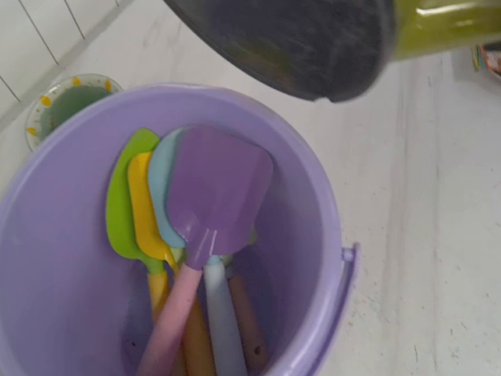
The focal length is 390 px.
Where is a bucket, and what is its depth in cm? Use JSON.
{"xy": [65, 296], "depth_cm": 28.0}
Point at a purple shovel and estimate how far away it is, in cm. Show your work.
Position in the image: (225, 170)
Opposite edges: (176, 350), (231, 136)
Size in pixels = √((231 − 176)² + (350 − 136)²) = 221 px
Physical size ≈ 16.0 cm
Distance from the camera = focal length × physical size / size in pixels = 390 × 16.0 / 221 = 28.2 cm
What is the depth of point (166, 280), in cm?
31.6
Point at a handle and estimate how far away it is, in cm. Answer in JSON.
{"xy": [155, 366], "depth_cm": 29.9}
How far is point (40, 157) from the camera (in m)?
0.259
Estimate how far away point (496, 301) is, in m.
0.348
